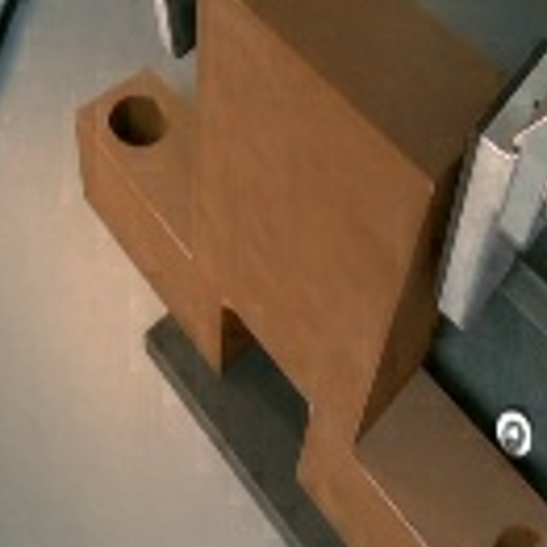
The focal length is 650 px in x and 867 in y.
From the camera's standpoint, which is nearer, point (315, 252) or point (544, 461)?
point (315, 252)

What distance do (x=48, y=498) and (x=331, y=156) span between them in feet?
0.68

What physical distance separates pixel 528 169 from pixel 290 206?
51 millimetres

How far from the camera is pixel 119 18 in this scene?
0.26 meters

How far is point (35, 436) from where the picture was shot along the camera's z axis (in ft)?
0.92

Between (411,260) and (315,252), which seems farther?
(315,252)

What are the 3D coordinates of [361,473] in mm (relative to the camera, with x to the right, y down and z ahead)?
(21, 37, 158)

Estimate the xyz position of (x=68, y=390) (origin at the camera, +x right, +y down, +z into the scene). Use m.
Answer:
(-0.085, 0.037, 0.273)

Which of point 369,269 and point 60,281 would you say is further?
point 60,281

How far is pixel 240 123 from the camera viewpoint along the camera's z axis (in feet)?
0.46

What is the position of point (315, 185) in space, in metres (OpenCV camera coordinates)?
(0.008, -0.013, 0.128)

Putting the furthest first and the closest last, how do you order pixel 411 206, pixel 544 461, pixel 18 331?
1. pixel 18 331
2. pixel 544 461
3. pixel 411 206

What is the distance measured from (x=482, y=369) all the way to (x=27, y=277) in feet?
0.64

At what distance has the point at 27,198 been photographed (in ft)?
0.94

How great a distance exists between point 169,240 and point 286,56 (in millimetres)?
79

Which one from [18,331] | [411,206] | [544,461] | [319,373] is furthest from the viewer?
[18,331]

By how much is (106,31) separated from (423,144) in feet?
0.63

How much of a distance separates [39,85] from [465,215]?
22.5cm

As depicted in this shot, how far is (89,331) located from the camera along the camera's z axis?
0.27 meters

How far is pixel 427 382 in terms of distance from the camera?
0.17 metres

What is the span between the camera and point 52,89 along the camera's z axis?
0.28m

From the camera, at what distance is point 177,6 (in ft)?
0.51

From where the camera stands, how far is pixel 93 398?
0.872 ft
